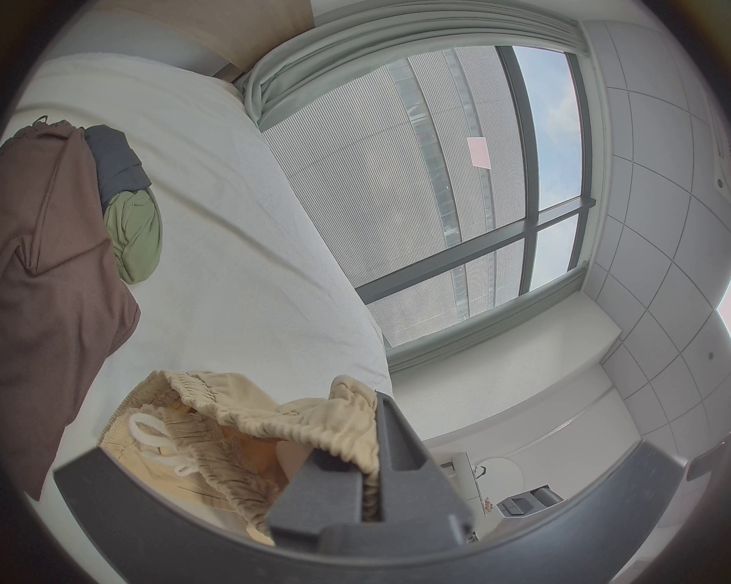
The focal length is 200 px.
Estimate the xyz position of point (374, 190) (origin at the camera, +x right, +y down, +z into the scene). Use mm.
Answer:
(57, -629, 1143)

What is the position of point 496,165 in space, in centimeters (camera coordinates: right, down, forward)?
(92.2, -88.6, 107.9)

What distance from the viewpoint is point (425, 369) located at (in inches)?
79.30

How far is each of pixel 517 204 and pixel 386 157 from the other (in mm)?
1156

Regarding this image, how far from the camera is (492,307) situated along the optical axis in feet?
6.042

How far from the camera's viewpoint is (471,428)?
62.53 inches

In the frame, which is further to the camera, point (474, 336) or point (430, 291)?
point (474, 336)

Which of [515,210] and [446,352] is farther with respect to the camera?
[446,352]

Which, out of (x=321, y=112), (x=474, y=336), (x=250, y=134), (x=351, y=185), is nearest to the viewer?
(x=250, y=134)

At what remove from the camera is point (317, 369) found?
537 mm

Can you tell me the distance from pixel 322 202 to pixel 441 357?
1.824 meters

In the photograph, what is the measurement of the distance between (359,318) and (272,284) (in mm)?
771

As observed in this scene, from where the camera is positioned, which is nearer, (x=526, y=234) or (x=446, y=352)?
(x=526, y=234)

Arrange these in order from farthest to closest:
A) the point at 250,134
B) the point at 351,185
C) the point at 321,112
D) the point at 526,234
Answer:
the point at 526,234 → the point at 351,185 → the point at 321,112 → the point at 250,134

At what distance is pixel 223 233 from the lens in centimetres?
37.2

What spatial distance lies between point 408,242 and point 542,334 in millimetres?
1854

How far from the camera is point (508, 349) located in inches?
70.05

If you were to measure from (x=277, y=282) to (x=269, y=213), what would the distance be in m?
0.272

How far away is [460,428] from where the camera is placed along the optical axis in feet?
4.958

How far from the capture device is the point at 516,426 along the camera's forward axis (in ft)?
5.421

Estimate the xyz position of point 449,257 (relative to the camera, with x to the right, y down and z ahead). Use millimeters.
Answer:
(642, -267, 1434)

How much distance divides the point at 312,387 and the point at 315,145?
3.814ft

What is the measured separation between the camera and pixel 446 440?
1692 millimetres
